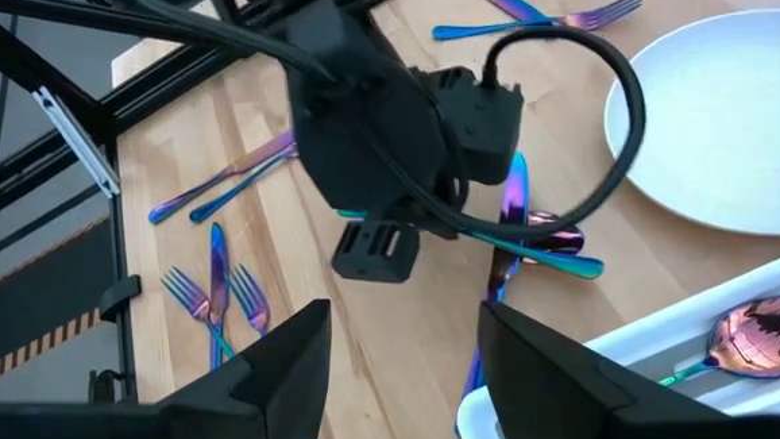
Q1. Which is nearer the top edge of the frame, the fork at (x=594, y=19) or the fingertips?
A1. The fork at (x=594, y=19)

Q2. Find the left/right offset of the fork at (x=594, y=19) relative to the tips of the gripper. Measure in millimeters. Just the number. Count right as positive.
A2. 210

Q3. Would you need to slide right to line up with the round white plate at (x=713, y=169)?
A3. Yes

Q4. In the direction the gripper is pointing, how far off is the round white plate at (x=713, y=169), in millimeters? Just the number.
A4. 230

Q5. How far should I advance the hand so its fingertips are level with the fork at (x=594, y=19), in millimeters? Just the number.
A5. 376

